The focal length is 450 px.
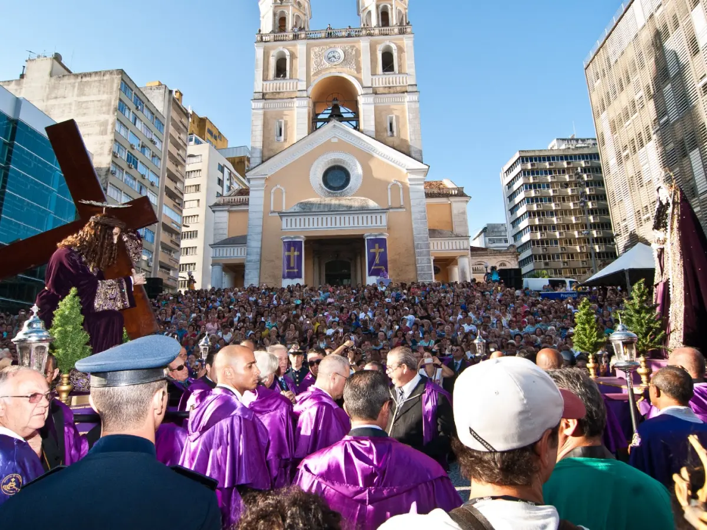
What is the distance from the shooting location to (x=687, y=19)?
2497cm

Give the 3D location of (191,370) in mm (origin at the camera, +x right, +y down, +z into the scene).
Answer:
(-3367, 2194, 9273)

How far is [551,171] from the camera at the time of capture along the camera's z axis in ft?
210

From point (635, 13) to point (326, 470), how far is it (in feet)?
125

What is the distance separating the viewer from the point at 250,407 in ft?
11.7

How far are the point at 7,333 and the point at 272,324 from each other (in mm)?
8277

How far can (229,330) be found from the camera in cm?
1370

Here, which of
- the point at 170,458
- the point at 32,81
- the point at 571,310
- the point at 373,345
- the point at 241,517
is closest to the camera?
the point at 241,517

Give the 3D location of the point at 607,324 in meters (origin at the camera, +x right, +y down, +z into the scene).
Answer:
(7.93, 1.86, 13.94)

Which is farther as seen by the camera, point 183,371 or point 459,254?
point 459,254

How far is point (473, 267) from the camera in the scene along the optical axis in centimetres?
5044

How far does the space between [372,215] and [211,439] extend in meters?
20.7

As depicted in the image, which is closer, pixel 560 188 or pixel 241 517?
pixel 241 517

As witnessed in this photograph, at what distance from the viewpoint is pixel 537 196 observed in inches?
2485

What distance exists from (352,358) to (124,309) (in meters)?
4.12

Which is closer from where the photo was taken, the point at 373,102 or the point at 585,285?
the point at 585,285

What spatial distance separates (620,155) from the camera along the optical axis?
32406 millimetres

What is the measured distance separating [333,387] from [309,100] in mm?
27941

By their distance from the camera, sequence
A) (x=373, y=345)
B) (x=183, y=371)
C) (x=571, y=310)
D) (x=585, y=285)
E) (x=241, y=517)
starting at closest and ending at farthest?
(x=241, y=517)
(x=183, y=371)
(x=373, y=345)
(x=571, y=310)
(x=585, y=285)

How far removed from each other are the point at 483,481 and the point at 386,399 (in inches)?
51.8

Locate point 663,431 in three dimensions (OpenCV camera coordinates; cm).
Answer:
(195, 105, 281)

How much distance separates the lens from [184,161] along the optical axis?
168 ft

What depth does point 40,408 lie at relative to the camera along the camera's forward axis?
8.16 feet
